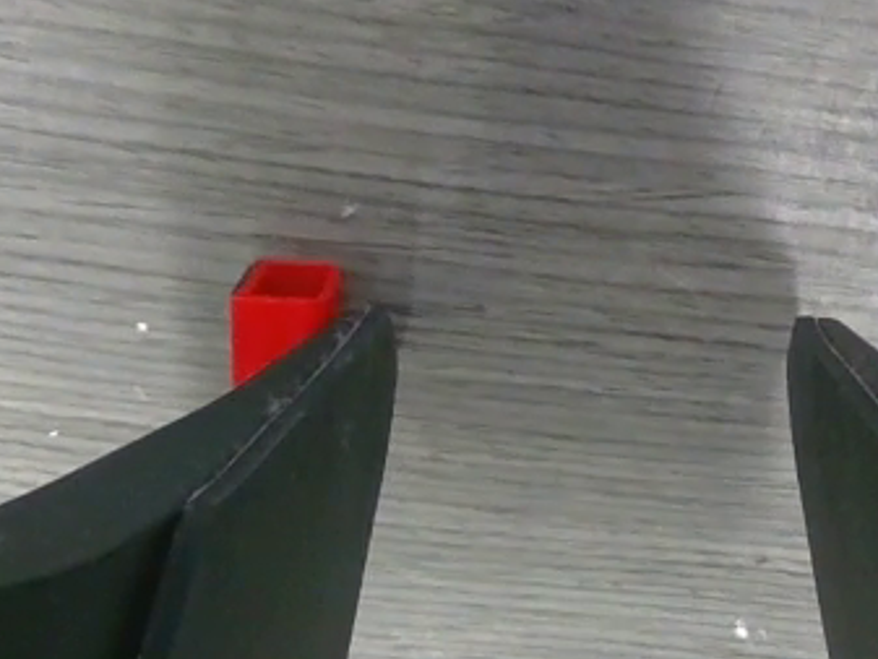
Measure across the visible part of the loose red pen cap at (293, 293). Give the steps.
True span: about 1.6 cm
Opposite edges: (229, 338), (334, 265)
Apparent span = sqrt((334 - 229)^2 + (338 - 265)^2) = 128 px
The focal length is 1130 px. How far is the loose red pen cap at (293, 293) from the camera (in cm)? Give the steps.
Distance = focal length * true span / apparent span = 1130 * 1.6 / 128 = 14.1 cm
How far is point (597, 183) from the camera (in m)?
0.149
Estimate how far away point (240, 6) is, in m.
0.139
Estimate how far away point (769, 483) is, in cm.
16.5
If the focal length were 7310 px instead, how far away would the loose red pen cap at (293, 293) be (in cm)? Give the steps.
Distance = focal length * true span / apparent span = 7310 * 1.6 / 128 = 91.4 cm
